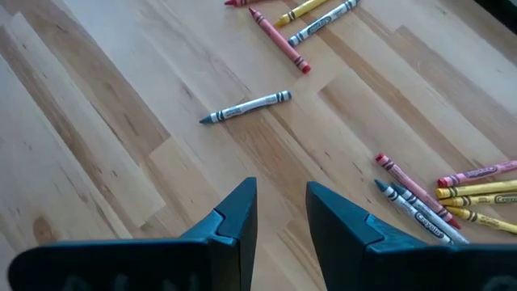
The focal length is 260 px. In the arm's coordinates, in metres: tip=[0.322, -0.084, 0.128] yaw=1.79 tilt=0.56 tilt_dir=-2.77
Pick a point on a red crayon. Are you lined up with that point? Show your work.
Red crayon: at (383, 160)
Going straight down, the gripper lands at: (288, 194)
Offset right in the picture ≈ 0.086 m
Offset up in the picture ≈ 0.030 m
Picture right, in the arm's axes = (cos(yaw), sin(yaw)) = (cos(1.79), sin(1.79)) = (-0.217, 0.976)
Picture up, in the arm's axes = (-sin(yaw), cos(yaw)) = (-0.976, -0.217)
Move = offset right × picture right + offset up × picture up = 0.086 × (-0.217, 0.976) + 0.030 × (-0.976, -0.217) = (-0.048, 0.077) m
New position = tip + move = (0.322, -0.084) + (-0.048, 0.077) = (0.274, -0.007) m
Length of the move = √((-0.048)² + 0.077²) = 0.091 m
Lined up (within 0.02 m)? 0.091 ≥ 0.02, so no
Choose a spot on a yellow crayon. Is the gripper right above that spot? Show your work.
Yellow crayon: at (464, 213)
Going straight down, the gripper lands at: (288, 194)
Offset right in the picture ≈ 0.152 m
Offset up in the picture ≈ -0.017 m
Picture right, in the arm's axes = (cos(yaw), sin(yaw)) = (cos(1.79), sin(1.79)) = (-0.217, 0.976)
Picture up, in the arm's axes = (-sin(yaw), cos(yaw)) = (-0.976, -0.217)
Move = offset right × picture right + offset up × picture up = 0.152 × (-0.217, 0.976) + (-0.017) × (-0.976, -0.217) = (-0.016, 0.152) m
New position = tip + move = (0.322, -0.084) + (-0.016, 0.152) = (0.306, 0.068) m
Length of the move = √((-0.016)² + 0.152²) = 0.153 m
Lined up (within 0.02 m)? 0.153 ≥ 0.02, so no
